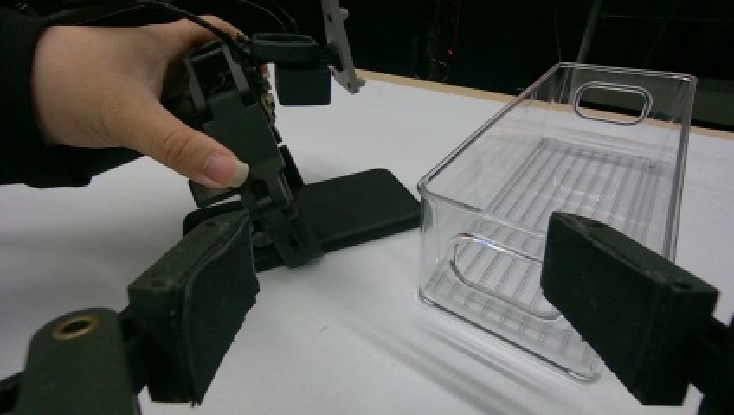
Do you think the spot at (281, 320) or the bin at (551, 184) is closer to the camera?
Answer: Depth-wise, of the spot at (281, 320) and the bin at (551, 184), the nearer is the spot at (281, 320).
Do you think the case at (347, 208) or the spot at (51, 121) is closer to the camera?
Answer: Depth-wise, of the case at (347, 208) and the spot at (51, 121), the nearer is the spot at (51, 121).
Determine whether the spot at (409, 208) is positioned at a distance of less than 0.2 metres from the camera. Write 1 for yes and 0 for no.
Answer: 0
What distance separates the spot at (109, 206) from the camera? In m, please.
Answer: The distance from the camera to the spot at (109, 206) is 0.304 metres.
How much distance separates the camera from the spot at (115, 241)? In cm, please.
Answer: The distance between the lens and the spot at (115, 241) is 26.6 centimetres.
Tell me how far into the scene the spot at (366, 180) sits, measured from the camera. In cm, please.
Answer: Seen from the camera, the spot at (366, 180) lies at a depth of 30.2 centimetres.
